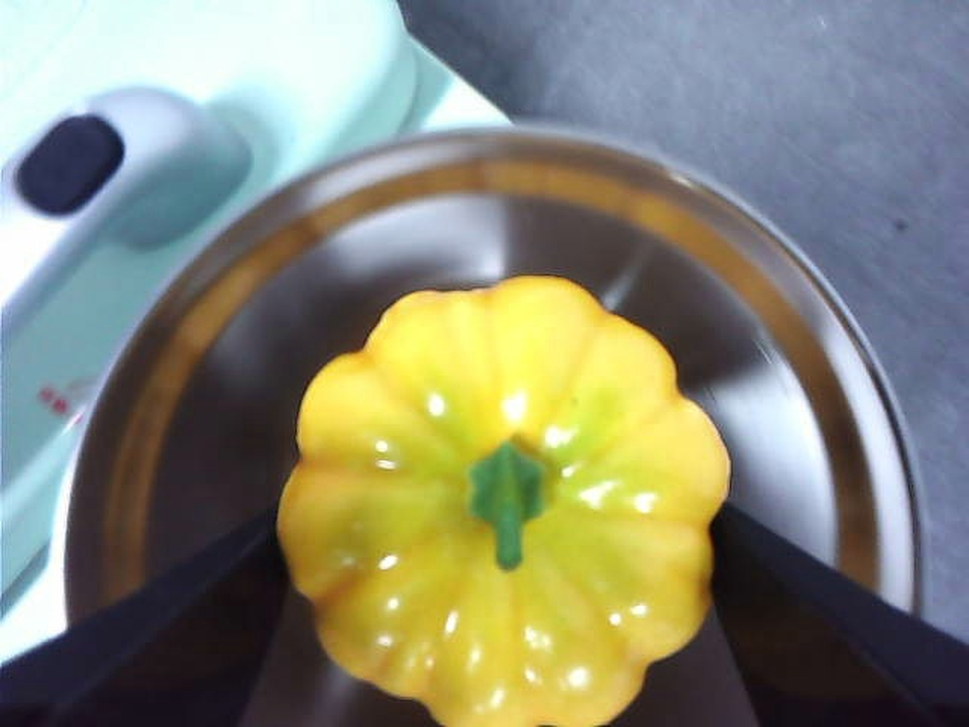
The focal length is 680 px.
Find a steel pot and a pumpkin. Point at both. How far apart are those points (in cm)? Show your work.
Steel pot: at (848, 396), depth ≈ 11.9 cm
Pumpkin: at (500, 499), depth ≈ 10.3 cm
Gap in the image plane ≈ 6.2 cm
Depth gap = 11.9 − 10.3 = 1.6 cm
Total distance = √(gap in the image plane² + depth gap²) = √(6.2² + 1.6²) = 6.4 cm
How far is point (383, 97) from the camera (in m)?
0.194
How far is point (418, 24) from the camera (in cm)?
27.3
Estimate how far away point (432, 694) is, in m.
0.106
